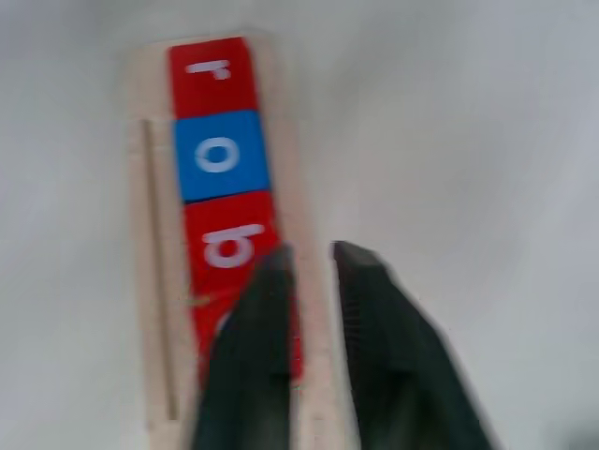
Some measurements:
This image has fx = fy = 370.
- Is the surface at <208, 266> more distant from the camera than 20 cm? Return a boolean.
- false
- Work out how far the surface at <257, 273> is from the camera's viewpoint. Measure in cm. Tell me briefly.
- The surface at <257, 273> is at a depth of 8.1 cm.
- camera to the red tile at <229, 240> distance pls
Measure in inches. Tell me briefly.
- Along the camera's viewing axis, the red tile at <229, 240> is 4.6 in out.
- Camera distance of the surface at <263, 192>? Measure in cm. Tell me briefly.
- The surface at <263, 192> appears at a camera distance of 12.1 cm.
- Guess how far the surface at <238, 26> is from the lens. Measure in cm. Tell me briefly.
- The distance from the camera to the surface at <238, 26> is 15.0 cm.
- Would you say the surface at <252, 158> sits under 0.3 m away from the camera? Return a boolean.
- true
